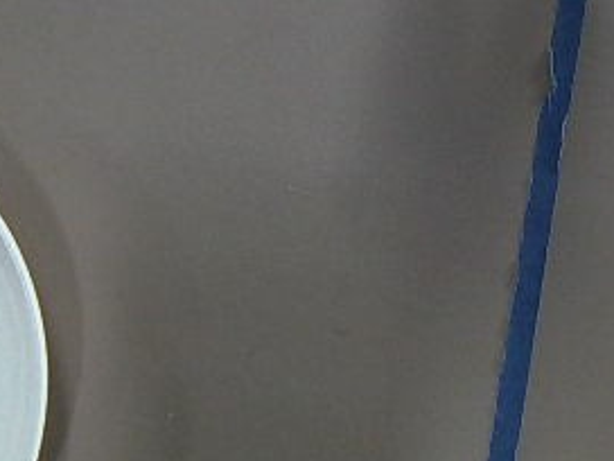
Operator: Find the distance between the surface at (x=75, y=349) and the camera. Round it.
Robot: roughly 0.40 metres
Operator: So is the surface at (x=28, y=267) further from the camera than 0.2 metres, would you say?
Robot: yes
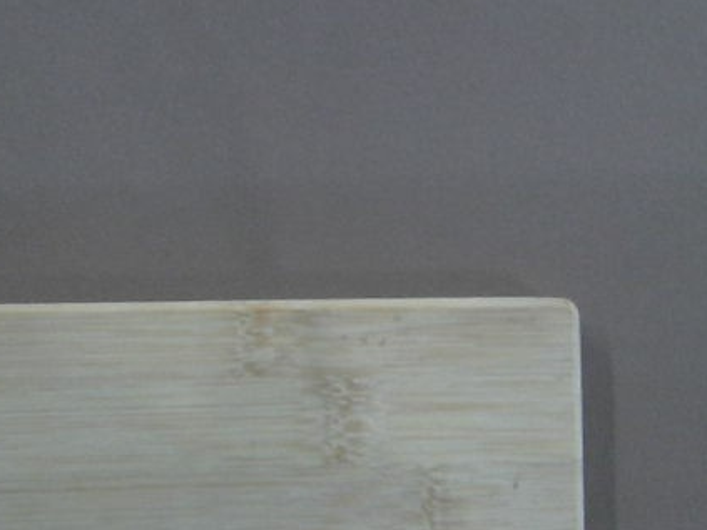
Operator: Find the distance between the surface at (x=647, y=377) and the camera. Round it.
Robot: roughly 0.18 metres
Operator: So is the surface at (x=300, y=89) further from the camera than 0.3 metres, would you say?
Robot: no
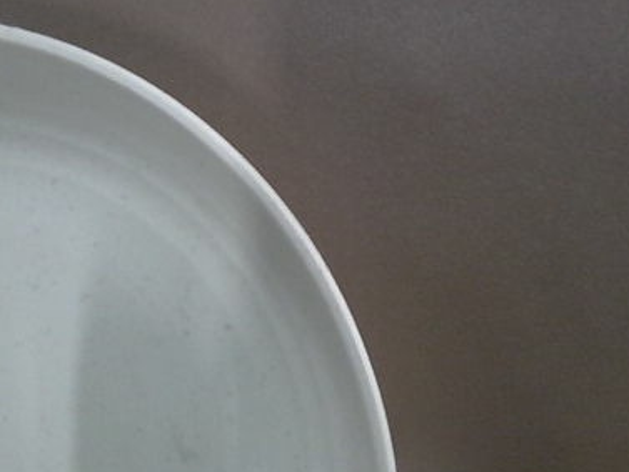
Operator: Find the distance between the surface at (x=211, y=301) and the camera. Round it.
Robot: roughly 0.17 metres
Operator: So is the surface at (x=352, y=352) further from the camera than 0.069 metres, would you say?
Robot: yes
